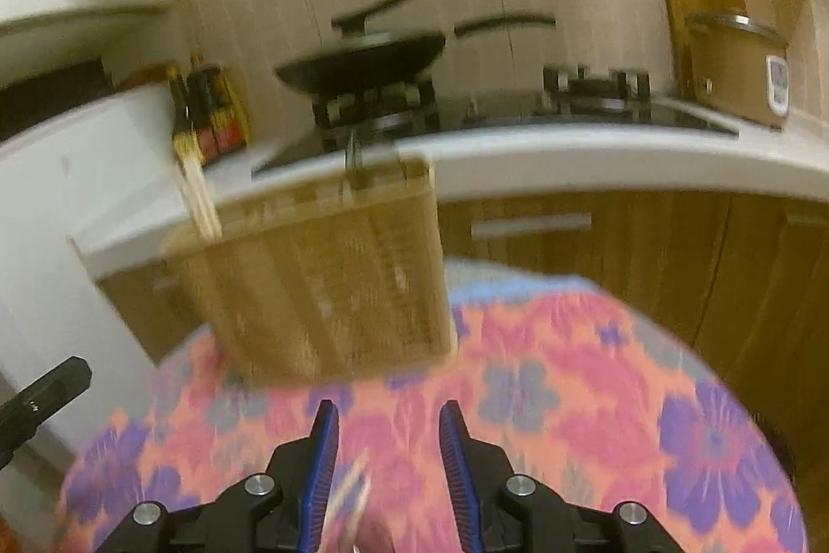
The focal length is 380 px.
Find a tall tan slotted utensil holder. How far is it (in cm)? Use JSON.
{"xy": [319, 282], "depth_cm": 23.5}
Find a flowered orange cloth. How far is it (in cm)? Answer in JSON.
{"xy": [596, 405], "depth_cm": 22.8}
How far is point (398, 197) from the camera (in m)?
0.198
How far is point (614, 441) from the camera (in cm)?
20.4
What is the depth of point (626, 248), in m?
0.405
